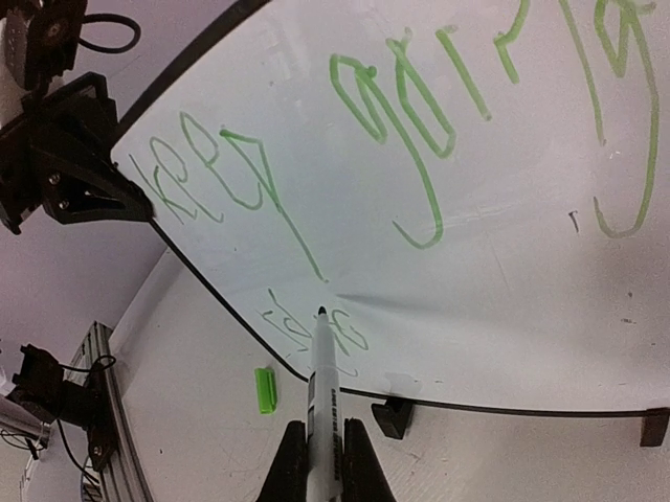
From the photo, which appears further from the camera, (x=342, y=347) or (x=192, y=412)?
(x=192, y=412)

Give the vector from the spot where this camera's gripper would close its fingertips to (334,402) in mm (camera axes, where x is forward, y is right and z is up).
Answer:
(9, 0, 5)

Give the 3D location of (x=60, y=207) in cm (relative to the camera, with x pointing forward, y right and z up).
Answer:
(17.3, -15.8, 2.6)

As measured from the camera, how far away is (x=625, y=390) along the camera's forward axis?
0.111 meters

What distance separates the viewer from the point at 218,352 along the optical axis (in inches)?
14.42

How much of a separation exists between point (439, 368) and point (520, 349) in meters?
0.046

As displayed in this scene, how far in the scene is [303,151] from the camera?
10.3 cm

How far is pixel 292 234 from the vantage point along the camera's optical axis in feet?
0.439

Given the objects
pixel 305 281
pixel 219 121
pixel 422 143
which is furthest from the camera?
pixel 305 281

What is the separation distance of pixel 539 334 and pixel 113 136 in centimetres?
19.7

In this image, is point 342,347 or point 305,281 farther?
point 342,347

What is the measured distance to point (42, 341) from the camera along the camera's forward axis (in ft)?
1.715

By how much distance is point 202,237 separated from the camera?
0.550 ft

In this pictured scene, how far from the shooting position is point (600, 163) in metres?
0.064

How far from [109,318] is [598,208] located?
28.53 inches

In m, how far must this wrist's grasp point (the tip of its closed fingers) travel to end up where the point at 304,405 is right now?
0.190

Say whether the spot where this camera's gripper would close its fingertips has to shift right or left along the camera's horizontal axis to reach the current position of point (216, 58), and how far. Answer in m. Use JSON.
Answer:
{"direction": "left", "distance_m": 0.034}

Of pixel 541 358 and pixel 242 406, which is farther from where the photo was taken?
pixel 242 406

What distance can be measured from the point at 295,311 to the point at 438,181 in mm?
111

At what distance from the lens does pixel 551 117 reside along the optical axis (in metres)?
0.063

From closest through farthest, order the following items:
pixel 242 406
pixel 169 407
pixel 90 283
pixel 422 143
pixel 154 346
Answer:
pixel 422 143, pixel 242 406, pixel 169 407, pixel 154 346, pixel 90 283

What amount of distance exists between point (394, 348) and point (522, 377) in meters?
0.062

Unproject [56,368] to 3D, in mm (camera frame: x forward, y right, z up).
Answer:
(385, -377, -163)

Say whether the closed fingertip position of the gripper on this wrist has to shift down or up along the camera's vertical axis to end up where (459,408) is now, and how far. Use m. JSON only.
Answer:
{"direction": "down", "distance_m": 0.042}

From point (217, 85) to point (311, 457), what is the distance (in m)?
0.108

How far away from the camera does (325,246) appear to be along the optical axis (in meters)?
0.131

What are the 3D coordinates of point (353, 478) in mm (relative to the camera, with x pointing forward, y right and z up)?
(67, 6, -49)
